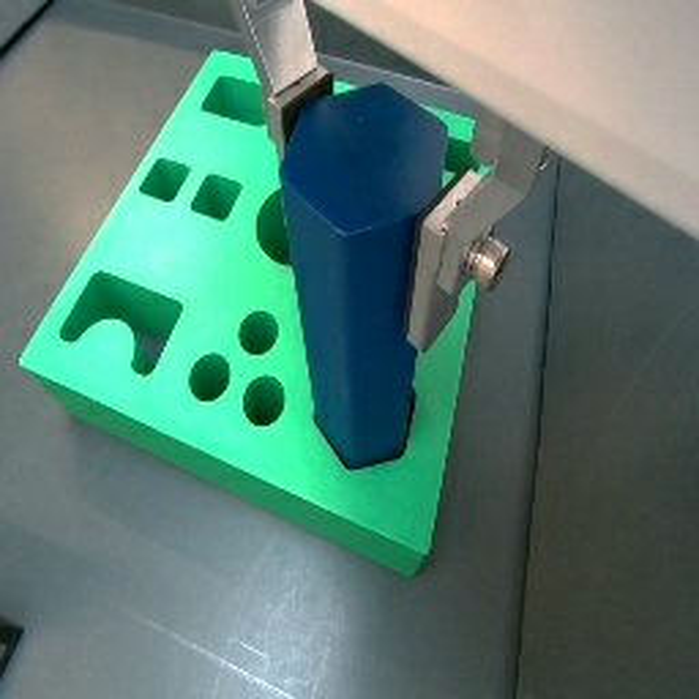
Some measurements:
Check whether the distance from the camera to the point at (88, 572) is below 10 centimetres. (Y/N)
N.

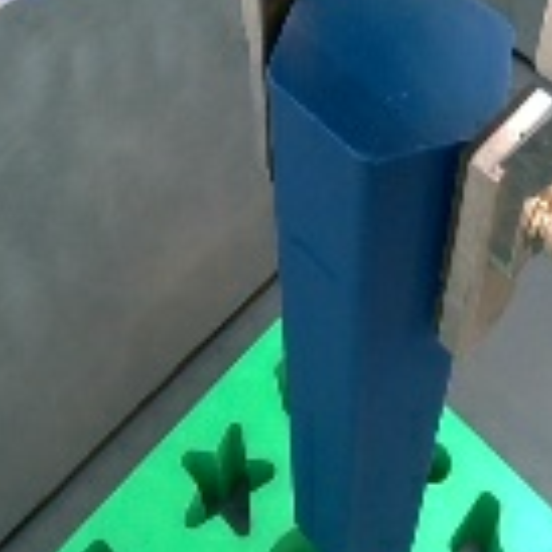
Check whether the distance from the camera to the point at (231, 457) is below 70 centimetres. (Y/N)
Y.

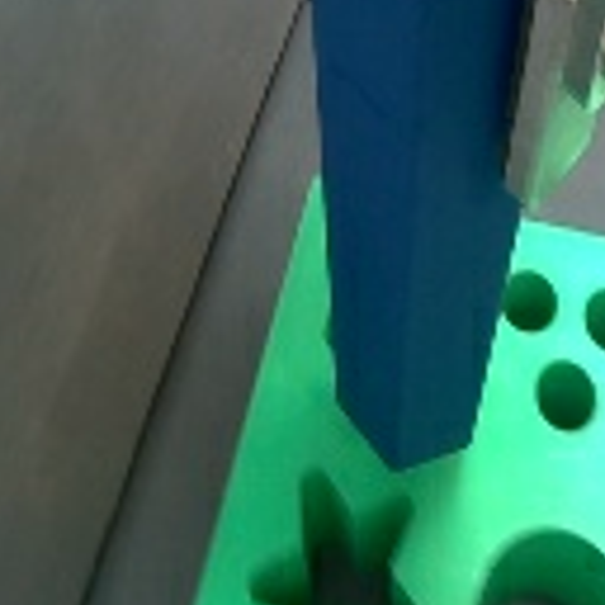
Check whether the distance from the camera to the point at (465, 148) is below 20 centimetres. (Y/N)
Y.

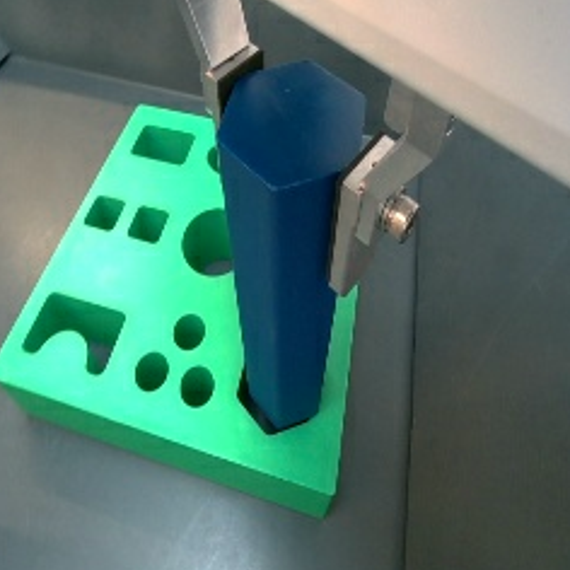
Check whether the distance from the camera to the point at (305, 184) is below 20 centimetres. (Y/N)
Y.

